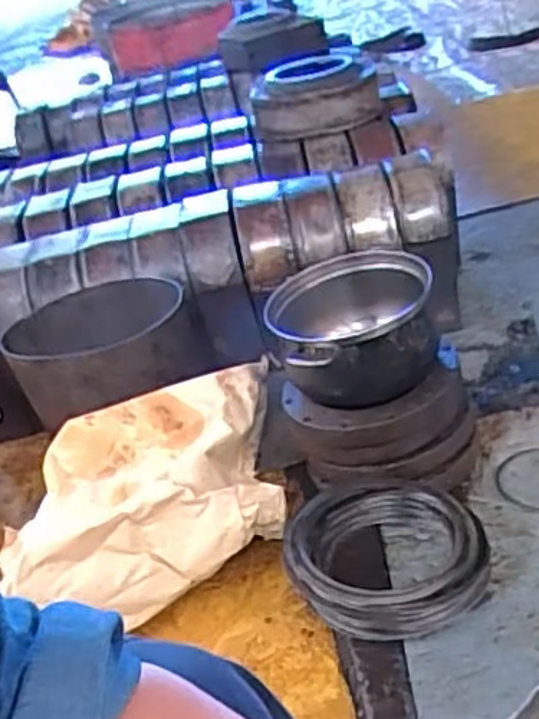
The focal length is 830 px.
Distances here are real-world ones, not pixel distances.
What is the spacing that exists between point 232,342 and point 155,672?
1.082 meters

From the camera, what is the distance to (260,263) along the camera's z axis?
140.2cm

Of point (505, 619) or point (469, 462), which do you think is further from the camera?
point (469, 462)

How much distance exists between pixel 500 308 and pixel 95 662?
1317mm

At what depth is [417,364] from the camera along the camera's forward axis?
3.318ft

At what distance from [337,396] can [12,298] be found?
690 millimetres

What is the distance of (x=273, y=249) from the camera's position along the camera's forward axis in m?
1.407

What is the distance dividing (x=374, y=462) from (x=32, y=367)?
51.0 cm

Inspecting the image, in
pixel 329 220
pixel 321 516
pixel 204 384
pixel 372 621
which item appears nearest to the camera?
pixel 372 621

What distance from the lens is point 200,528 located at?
3.296 feet

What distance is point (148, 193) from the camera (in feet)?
5.654

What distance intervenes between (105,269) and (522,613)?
3.087ft

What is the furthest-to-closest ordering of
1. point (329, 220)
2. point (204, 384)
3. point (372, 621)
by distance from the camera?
point (329, 220) → point (204, 384) → point (372, 621)

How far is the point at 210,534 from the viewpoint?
1.007m

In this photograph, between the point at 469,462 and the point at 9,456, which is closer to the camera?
the point at 469,462

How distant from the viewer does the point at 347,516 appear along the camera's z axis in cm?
99.9

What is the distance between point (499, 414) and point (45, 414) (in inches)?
26.99

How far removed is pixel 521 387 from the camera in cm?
119.8

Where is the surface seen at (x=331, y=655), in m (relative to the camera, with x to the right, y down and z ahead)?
(0.069, 0.335, 0.917)

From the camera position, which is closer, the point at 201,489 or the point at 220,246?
the point at 201,489

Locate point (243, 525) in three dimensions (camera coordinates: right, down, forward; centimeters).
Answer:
(-3.1, 20.4, 101.2)

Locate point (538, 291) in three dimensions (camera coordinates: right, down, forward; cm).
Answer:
(49.7, -12.6, 151.2)

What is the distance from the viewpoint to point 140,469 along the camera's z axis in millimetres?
1032
